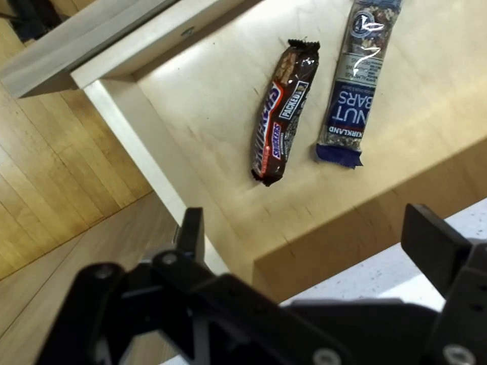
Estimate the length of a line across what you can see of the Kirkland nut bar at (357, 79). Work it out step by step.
Actual size ~ 3.4 cm
Edge pixels: (336, 74), (376, 84)
Size in the image = sqrt((376 - 336)**2 + (84 - 74)**2) = 41 px
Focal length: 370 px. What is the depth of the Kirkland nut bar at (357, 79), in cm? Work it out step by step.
Depth = focal length * actual size / size in the image = 370 * 3.4 / 41 = 30.7 cm
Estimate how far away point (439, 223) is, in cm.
13.7
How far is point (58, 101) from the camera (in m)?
1.003
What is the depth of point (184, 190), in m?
0.292
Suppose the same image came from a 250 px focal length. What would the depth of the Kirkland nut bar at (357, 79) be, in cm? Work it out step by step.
Depth = focal length * actual size / size in the image = 250 * 3.4 / 41 = 20.7 cm
